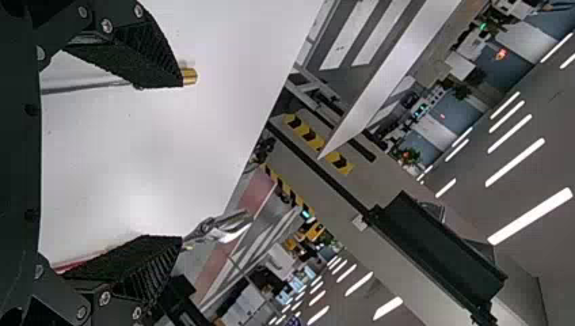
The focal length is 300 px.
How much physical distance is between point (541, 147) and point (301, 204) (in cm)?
474.8

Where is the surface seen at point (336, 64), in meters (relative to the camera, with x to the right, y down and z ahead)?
(0.479, -0.942, 2.850)

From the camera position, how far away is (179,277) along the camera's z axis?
353.7 centimetres

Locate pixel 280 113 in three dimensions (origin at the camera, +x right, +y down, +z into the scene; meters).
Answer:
(-0.070, -0.445, 2.725)

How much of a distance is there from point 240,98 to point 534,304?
307.0 centimetres

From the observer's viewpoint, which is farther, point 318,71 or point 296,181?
point 296,181

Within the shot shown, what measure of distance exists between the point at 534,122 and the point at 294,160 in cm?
644.2

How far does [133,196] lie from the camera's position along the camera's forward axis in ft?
1.571

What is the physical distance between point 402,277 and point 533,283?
119.1cm

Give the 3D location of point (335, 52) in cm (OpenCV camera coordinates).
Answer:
(42.9, -97.6, 262.2)

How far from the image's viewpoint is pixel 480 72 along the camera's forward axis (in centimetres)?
1156.0

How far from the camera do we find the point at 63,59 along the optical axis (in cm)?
25.7

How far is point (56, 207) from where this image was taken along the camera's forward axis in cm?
36.6

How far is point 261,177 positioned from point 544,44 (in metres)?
12.413

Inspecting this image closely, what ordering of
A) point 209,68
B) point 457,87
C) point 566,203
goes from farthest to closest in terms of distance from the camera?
point 457,87 > point 566,203 > point 209,68

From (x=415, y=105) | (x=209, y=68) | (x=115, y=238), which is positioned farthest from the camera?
(x=415, y=105)

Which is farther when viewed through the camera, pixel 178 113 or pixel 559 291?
pixel 559 291

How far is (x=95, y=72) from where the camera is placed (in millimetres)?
288

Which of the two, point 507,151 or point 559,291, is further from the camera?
point 507,151

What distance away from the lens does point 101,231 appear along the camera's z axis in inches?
18.76

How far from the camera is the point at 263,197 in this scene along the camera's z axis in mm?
4485

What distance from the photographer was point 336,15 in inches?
86.05

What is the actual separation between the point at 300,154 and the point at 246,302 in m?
8.252
